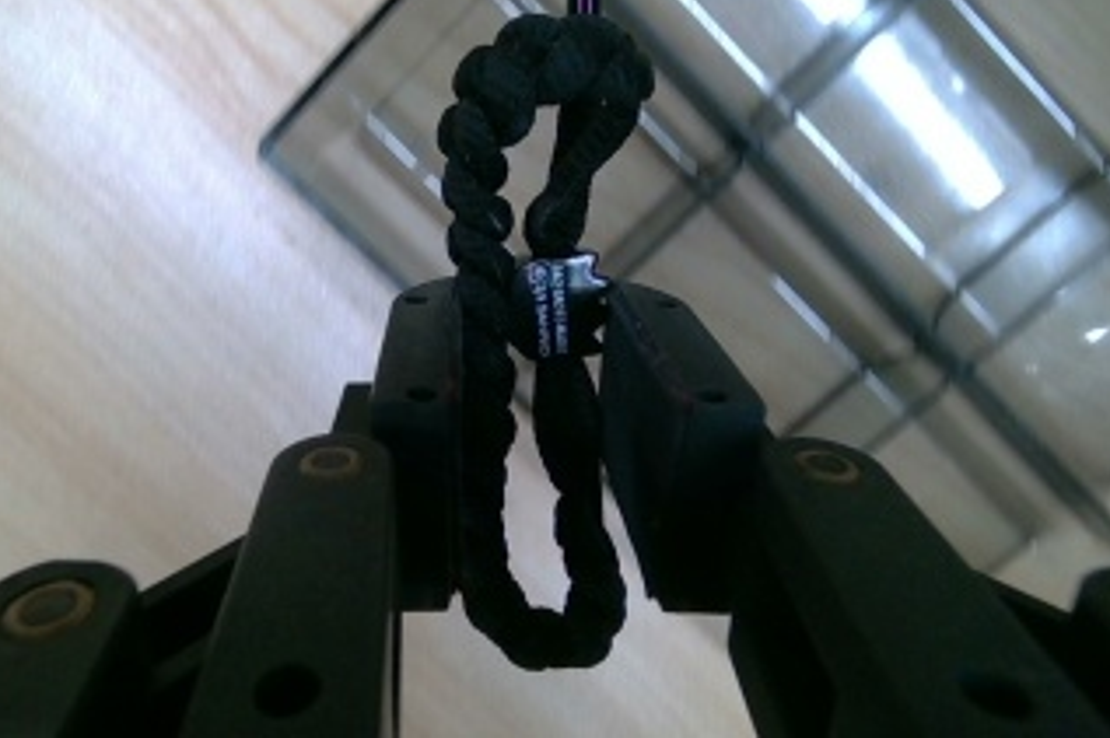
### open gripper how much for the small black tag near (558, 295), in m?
0.012 m

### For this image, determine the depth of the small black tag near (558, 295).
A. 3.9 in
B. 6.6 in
A. 3.9 in

